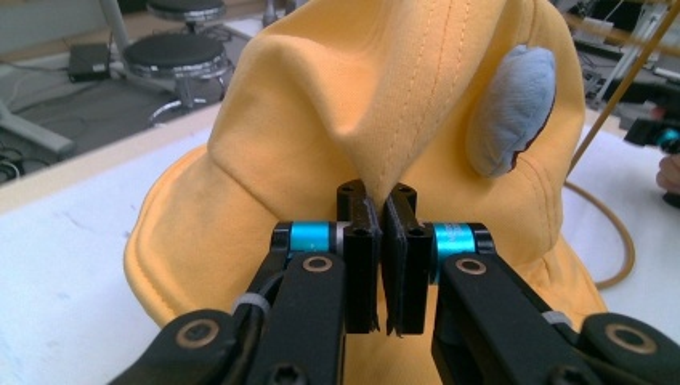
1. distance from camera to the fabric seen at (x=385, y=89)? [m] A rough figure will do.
0.12 meters.
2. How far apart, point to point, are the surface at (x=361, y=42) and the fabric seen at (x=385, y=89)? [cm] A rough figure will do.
5 centimeters.
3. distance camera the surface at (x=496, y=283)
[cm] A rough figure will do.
7 centimeters.
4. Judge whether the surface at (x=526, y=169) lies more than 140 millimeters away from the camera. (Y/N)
Y.
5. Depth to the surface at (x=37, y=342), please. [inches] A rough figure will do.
8 inches.
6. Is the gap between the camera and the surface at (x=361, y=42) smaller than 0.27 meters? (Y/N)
Y.
